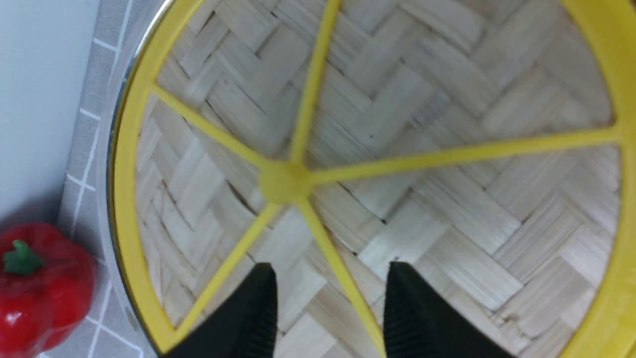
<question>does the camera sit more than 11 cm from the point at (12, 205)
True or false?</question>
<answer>True.</answer>
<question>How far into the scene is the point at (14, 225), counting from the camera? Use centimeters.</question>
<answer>27.6 cm.</answer>
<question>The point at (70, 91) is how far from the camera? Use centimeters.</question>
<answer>28.8 cm.</answer>
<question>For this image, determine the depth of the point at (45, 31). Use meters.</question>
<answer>0.261 m.</answer>
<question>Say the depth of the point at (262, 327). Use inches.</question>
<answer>3.8 in.</answer>
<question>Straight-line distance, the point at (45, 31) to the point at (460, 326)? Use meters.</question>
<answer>0.281 m.</answer>
